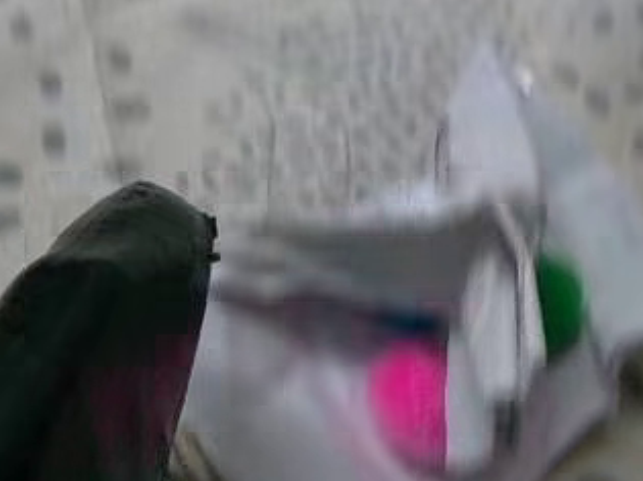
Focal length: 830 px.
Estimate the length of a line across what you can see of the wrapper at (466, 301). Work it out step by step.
Real size ≈ 9.5 cm
Edge pixels: (222, 476), (629, 186)
Apparent size = √((629 − 222)² + (476 − 186)²) = 500 px
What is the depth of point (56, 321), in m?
0.065
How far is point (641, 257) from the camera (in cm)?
15.4
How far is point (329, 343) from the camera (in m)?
0.147
